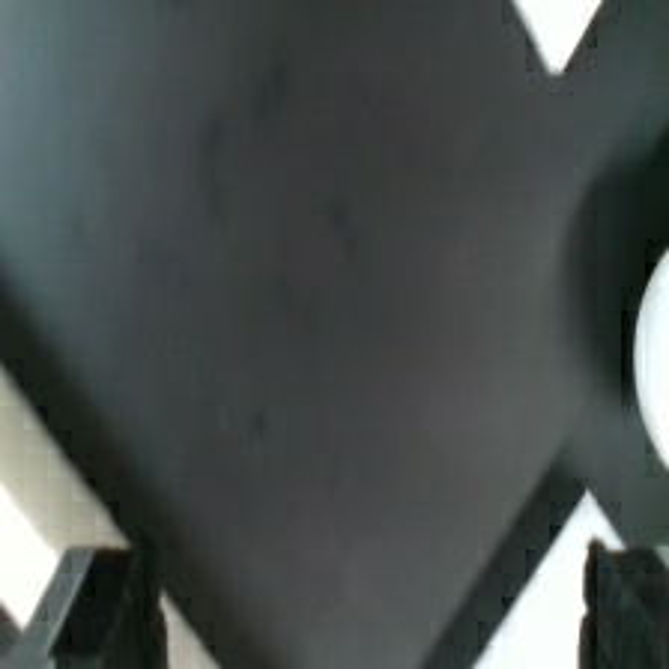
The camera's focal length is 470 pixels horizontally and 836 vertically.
- the point at 135,407 z-depth: 202 millimeters
- the point at 607,43 z-depth: 186 millimeters
- the point at 171,527 z-depth: 211 millimeters
